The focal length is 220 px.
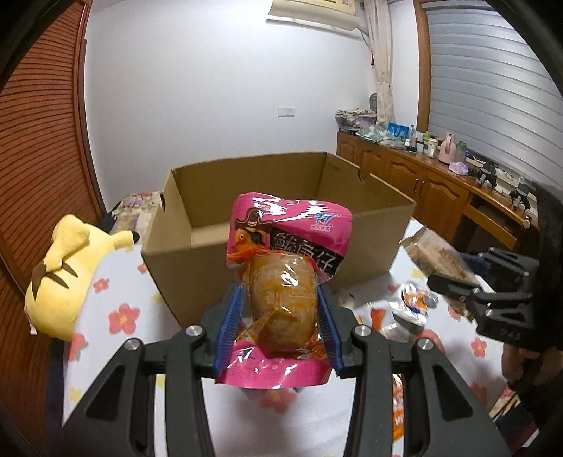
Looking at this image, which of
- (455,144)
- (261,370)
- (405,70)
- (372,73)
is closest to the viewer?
(261,370)

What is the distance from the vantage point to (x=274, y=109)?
5.496 feet

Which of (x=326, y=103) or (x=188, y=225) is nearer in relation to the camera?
(x=188, y=225)

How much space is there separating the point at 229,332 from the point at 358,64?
95.59 inches

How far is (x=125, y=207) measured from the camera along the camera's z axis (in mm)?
944

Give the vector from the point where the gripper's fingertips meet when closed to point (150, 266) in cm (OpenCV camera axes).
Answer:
(-10.1, -0.9, 1.7)

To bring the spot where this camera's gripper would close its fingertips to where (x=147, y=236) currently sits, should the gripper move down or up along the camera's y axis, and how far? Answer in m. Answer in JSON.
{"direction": "up", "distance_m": 0.032}

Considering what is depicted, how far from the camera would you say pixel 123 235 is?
0.565 m

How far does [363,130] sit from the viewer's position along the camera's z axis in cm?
160.5

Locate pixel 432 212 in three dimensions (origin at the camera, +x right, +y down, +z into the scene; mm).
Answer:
(958, -134, 1106)

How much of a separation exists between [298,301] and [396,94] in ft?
7.069

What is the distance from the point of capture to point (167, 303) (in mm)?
177

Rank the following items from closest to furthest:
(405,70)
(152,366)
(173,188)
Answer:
(152,366)
(173,188)
(405,70)

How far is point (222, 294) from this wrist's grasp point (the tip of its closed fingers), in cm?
8.2

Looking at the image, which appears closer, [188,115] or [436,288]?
[436,288]

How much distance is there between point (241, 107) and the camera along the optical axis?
1.585m

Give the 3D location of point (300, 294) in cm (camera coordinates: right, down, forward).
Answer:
(1.0, 2.9, 9.9)

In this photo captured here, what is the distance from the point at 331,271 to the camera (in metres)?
0.121

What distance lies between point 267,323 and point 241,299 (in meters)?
0.023

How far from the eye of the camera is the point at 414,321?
0.211 meters

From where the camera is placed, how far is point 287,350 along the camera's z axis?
0.089 meters

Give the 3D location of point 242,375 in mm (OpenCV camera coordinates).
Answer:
(-16, 59, 75)

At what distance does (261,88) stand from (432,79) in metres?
1.470

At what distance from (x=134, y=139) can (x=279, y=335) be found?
198.9 centimetres

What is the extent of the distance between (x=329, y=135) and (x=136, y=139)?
1801 millimetres

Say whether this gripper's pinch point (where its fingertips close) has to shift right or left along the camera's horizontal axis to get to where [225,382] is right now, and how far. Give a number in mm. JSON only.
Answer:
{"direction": "left", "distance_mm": 22}

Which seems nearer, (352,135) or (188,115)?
(188,115)
